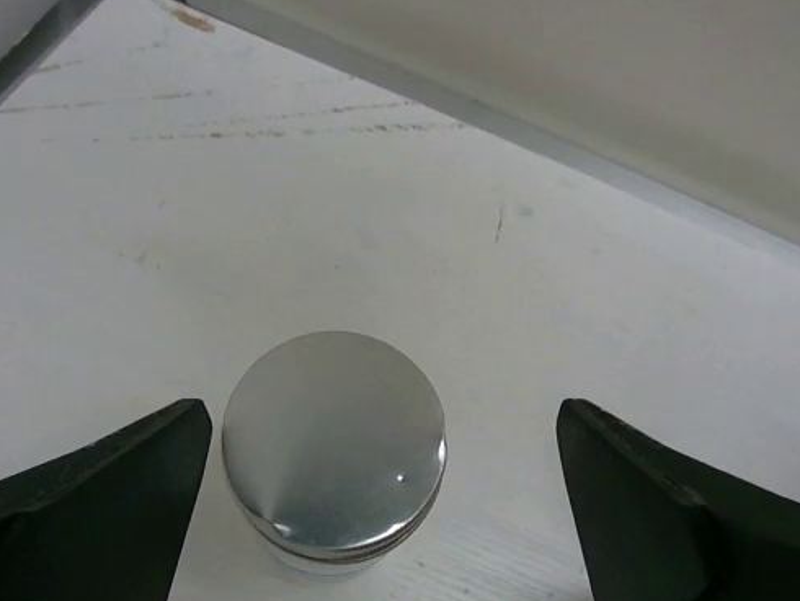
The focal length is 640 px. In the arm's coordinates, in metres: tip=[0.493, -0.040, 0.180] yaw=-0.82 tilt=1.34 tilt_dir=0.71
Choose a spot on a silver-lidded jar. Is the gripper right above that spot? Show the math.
Silver-lidded jar: at (332, 446)
Spot straight below the gripper: (373, 432)
Offset right in the image ≈ -0.010 m
Offset up in the image ≈ -0.005 m
Image right, in the arm's axes = (cos(yaw), sin(yaw)) = (cos(-0.82), sin(-0.82)) = (0.682, -0.731)
Image up, in the arm's axes = (-sin(yaw), cos(yaw)) = (0.731, 0.682)
Move = offset right · image right + offset up · image up = -0.010 · (0.682, -0.731) + (-0.005) · (0.731, 0.682) = (-0.010, 0.004) m
Goal = tip + move = (0.493, -0.040) + (-0.010, 0.004) = (0.483, -0.036) m
Distance to move = √((-0.010)² + 0.004²) = 0.011 m
Lined up (within 0.02 m)? 0.011 < 0.02, so yes
